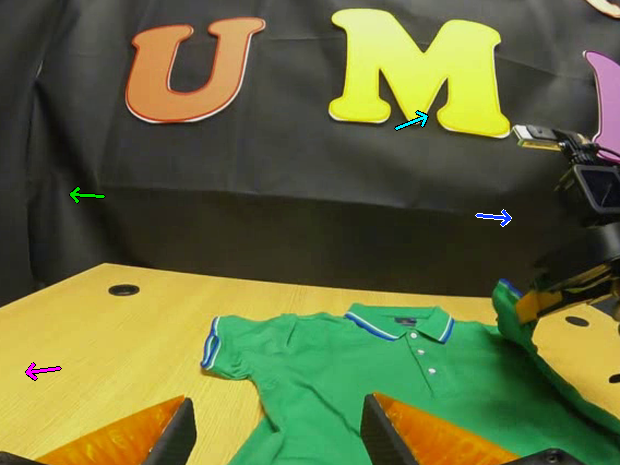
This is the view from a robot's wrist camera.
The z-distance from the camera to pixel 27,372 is 23.3 centimeters.
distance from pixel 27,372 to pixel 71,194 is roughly 53.3 centimeters
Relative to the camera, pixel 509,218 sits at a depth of 57.1 centimeters.
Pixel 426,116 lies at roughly 57.0 centimeters from the camera.
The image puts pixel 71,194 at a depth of 63.3 centimeters.
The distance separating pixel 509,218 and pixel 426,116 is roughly 25.7 centimeters.
